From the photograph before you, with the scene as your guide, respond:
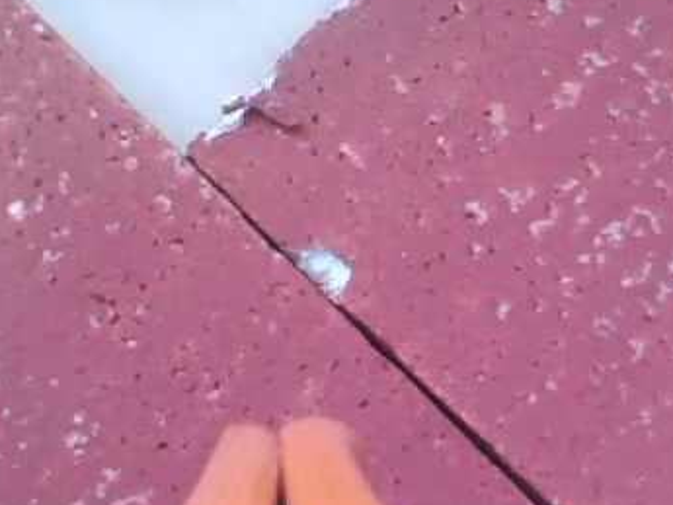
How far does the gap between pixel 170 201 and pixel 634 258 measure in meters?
0.099

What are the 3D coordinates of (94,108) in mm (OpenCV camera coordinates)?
(-52, -31, 203)

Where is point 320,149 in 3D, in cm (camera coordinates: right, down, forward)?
(-0.3, -2.2, 20.6)

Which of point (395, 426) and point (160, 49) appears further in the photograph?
point (160, 49)

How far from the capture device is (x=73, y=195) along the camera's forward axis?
20.0 cm

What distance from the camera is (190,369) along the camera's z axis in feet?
0.642

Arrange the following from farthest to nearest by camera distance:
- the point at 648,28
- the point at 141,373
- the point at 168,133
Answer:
the point at 168,133 → the point at 648,28 → the point at 141,373

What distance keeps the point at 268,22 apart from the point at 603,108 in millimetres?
95

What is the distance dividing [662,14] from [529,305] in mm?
72

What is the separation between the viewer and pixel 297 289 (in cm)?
20.0

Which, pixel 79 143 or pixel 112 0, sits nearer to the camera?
pixel 79 143

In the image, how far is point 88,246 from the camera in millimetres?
198

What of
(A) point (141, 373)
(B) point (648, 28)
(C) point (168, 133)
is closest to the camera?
(A) point (141, 373)

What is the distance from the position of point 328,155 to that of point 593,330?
0.067 meters

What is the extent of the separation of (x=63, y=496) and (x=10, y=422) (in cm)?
1.8

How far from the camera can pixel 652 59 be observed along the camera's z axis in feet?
0.704

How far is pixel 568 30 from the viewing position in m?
0.214

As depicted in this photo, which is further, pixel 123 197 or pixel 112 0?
pixel 112 0

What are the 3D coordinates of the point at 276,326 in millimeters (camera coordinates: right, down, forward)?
(-13, 15, 198)

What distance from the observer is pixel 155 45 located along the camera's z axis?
0.255 metres

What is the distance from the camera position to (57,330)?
0.195 meters

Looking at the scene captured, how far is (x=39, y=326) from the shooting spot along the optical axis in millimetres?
195
